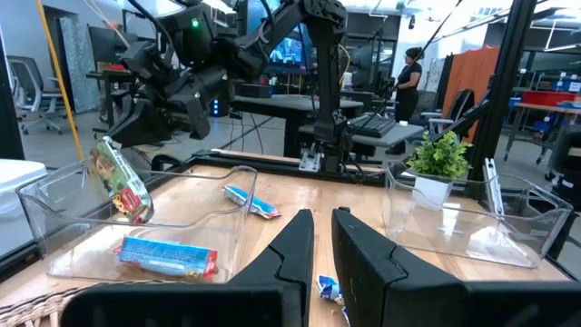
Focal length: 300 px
What would you say the width of the blue bar at (165, 256) is?
about 0.038 m
Actual length of the blue bar at (165, 256), please.
about 0.116 m
How far is the reddish bar at (120, 178) from the blue bar at (165, 256)?
about 0.109 m
